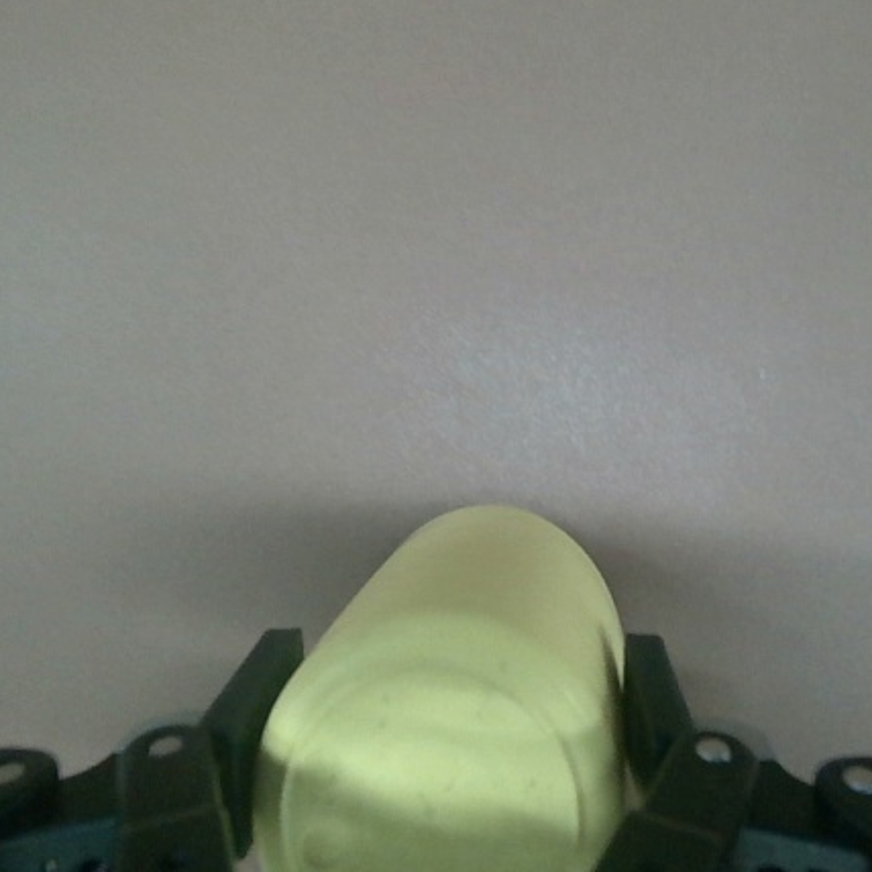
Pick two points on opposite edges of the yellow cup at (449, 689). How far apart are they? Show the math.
Real size ≈ 5.5 cm
Edge pixels: (284, 689), (618, 689)
Size in pixels = 618 − 284 = 334 px
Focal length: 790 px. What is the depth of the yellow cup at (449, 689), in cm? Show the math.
Distance = focal length × real size ÷ size in pixels = 790 × 5.5 ÷ 334 = 13.0 cm
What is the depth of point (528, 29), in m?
0.221
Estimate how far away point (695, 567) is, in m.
0.200
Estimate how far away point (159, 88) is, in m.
0.225
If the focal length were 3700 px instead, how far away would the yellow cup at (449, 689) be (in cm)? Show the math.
Distance = focal length × real size ÷ size in pixels = 3700 × 5.5 ÷ 334 = 60.9 cm
